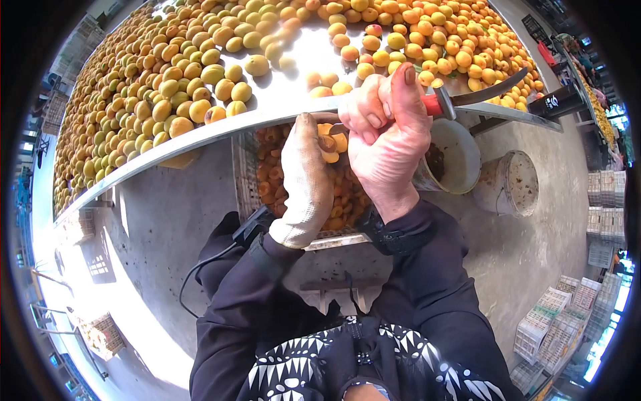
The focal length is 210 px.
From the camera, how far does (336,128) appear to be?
0.699ft

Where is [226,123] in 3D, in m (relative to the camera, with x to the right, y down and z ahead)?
(-0.159, -0.142, 0.272)

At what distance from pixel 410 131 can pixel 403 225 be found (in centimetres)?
10.6

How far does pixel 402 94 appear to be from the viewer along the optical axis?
0.118 m

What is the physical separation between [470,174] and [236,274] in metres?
0.674

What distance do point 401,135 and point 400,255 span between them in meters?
0.144

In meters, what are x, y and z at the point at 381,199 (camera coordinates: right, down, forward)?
(0.052, -0.014, 0.198)

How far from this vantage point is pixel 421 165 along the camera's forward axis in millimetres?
521

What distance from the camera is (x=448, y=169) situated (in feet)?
2.125

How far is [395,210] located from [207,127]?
308mm

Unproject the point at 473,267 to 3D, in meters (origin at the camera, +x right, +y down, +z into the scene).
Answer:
(0.684, 0.252, 0.766)

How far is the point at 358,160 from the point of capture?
189 mm

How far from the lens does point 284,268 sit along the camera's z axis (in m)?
0.242

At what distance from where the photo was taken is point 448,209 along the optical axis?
77.1cm

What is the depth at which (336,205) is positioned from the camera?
0.570m

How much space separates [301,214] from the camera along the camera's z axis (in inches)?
8.57
